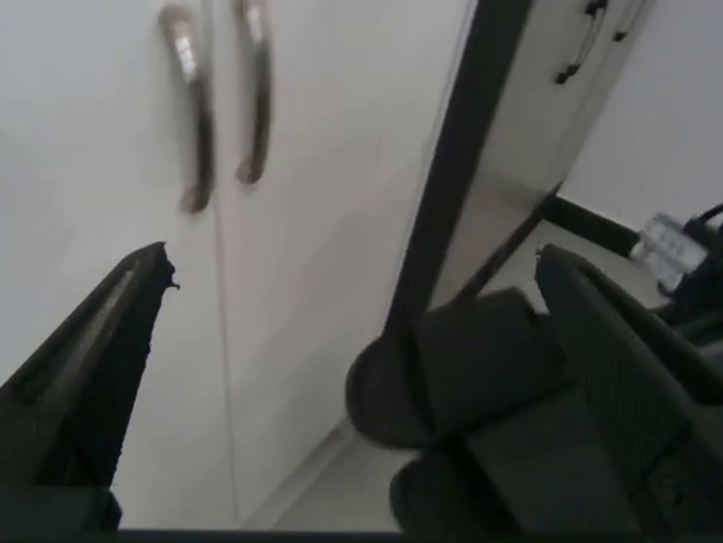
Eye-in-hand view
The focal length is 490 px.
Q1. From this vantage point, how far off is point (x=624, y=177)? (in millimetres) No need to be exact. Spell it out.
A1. one thousand one hundred eleven millimetres

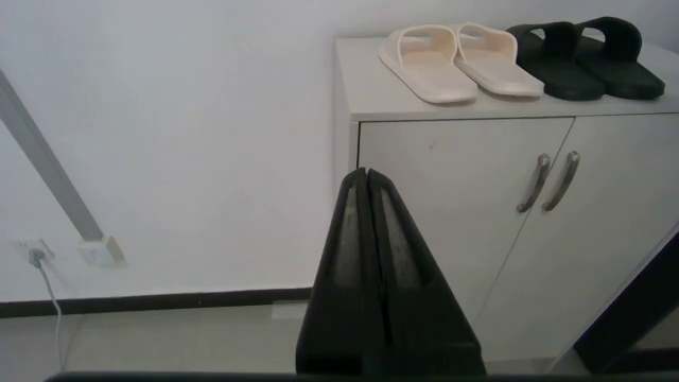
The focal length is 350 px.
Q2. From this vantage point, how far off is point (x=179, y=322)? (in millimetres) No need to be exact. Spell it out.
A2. eight hundred forty-two millimetres

